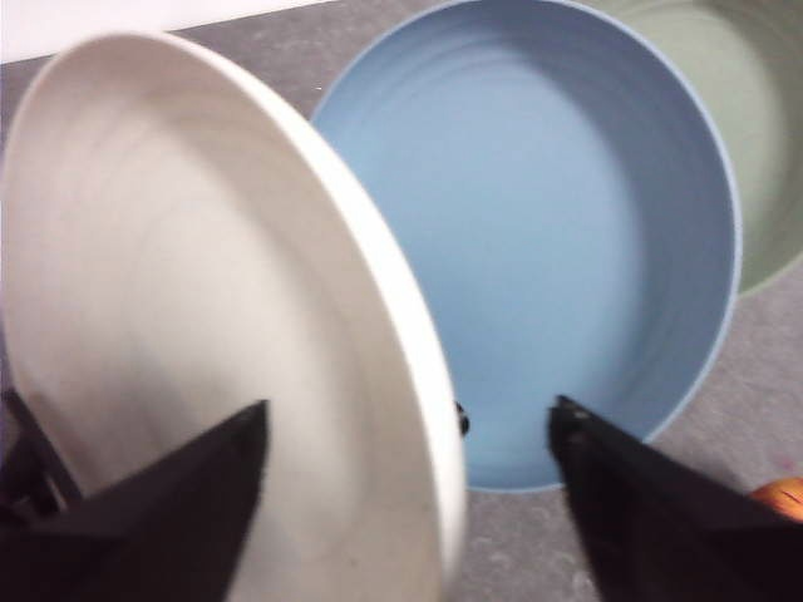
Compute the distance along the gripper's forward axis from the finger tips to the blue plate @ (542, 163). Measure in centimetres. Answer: ~12.7 cm
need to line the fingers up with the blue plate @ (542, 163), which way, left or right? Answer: right
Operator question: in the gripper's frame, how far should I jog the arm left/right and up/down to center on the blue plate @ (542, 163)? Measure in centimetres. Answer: 5.4 cm right, 4.3 cm up
